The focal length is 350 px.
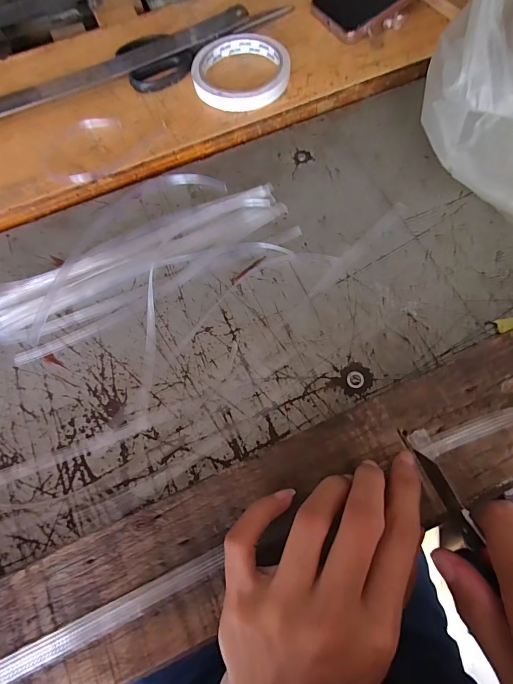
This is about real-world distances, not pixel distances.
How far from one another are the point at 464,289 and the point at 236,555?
24.9cm

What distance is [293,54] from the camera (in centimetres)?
36.2

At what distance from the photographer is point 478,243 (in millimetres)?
289

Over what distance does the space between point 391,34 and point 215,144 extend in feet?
0.712

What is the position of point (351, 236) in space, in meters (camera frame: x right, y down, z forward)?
(0.080, -0.088, 0.296)

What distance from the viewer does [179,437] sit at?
0.245 meters

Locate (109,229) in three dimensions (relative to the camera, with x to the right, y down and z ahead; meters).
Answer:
(-0.129, -0.098, 0.310)

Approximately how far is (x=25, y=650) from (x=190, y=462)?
0.116m

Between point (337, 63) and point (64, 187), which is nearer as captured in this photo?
point (64, 187)

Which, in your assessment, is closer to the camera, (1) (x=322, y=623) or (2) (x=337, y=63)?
(1) (x=322, y=623)

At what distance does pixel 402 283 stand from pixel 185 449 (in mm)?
206

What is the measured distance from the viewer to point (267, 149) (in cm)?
33.3

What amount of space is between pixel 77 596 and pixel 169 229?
25.9 cm

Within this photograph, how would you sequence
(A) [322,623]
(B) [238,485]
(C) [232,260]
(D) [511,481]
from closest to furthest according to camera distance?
1. (A) [322,623]
2. (B) [238,485]
3. (D) [511,481]
4. (C) [232,260]

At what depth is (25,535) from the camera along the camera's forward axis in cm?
22.7

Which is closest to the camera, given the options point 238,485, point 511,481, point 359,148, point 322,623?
point 322,623

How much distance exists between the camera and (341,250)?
292 mm

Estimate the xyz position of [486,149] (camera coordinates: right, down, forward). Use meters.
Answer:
(0.172, -0.144, 0.265)

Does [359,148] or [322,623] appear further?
[359,148]

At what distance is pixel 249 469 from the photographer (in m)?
0.190

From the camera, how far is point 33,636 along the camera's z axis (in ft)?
0.555

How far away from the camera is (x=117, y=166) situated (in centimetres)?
31.9

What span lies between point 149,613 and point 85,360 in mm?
172
